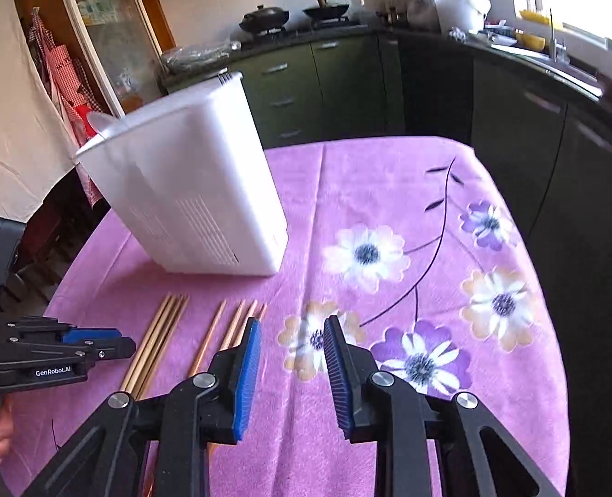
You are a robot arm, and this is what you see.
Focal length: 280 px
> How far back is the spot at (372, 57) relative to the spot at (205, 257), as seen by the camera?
3.7 feet.
